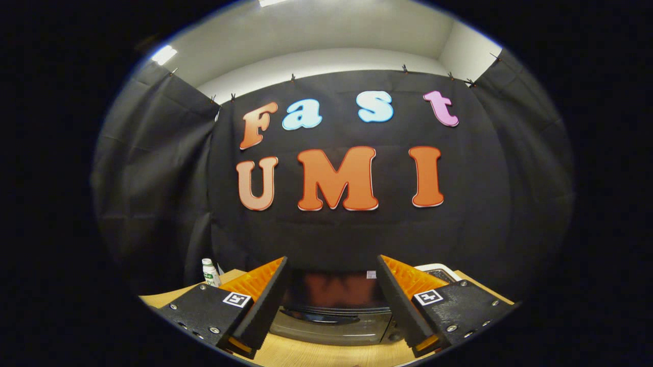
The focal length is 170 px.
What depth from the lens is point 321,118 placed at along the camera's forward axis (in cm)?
75.8

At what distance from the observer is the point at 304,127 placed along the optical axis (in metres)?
0.769

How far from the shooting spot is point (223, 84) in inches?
51.26

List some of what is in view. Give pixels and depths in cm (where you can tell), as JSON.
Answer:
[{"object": "light wooden table", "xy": [326, 354]}, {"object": "dark toaster oven", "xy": [331, 311]}, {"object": "small white bottle", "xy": [210, 271], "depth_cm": 34.5}]

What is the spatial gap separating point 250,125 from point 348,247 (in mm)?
905

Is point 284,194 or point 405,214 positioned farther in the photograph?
point 284,194

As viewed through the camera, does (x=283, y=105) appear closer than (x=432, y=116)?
No

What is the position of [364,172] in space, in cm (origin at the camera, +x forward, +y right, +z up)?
(66.8, 15.4, 5.1)

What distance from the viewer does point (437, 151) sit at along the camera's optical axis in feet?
2.021

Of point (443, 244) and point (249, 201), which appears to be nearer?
point (443, 244)

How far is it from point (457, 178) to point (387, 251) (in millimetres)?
481

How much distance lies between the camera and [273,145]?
0.791 m

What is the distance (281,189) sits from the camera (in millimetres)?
738

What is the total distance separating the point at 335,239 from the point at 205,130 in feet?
3.658

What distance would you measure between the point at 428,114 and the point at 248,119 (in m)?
1.007

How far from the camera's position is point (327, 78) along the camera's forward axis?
2.681 ft

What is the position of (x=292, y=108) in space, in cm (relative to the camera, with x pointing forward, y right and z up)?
(81.2, -18.8, 46.4)

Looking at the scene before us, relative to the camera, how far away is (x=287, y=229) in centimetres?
70.3
